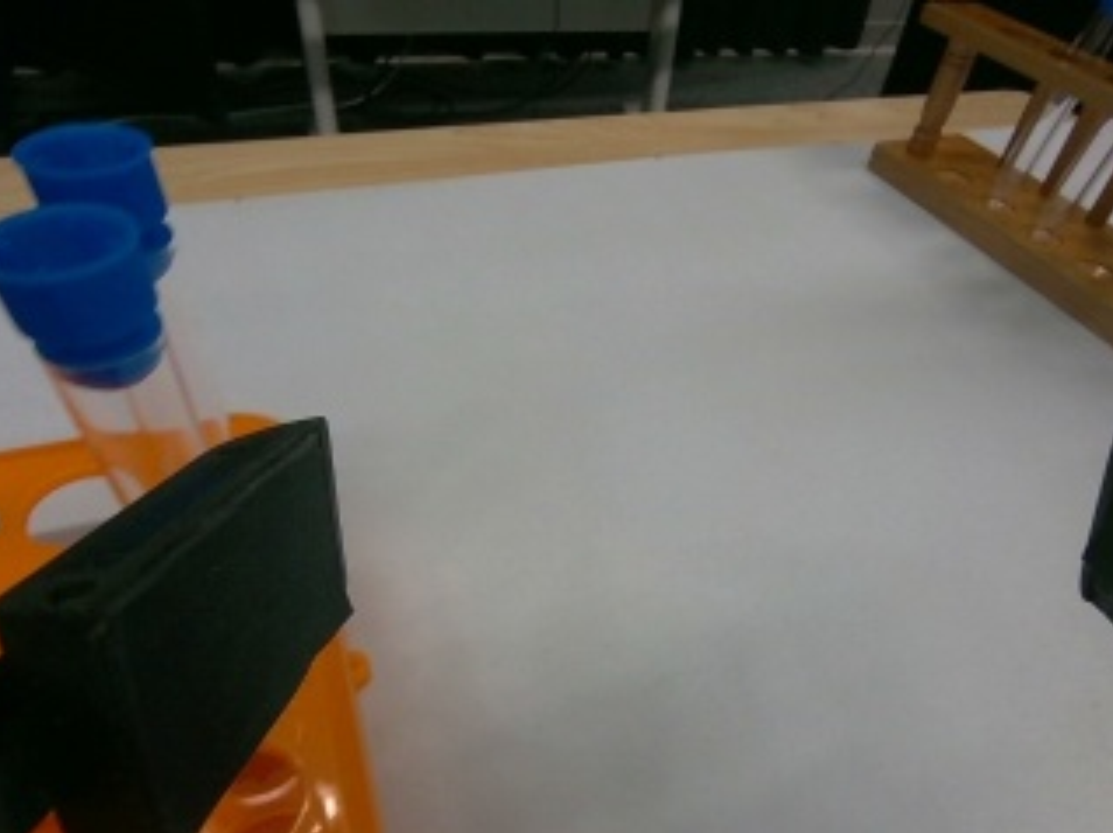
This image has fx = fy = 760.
The depth at the blue cap near x=61, y=257 is 9.2 cm.
To fit around the blue cap near x=61, y=257, the fingers should spread 1.6 cm.
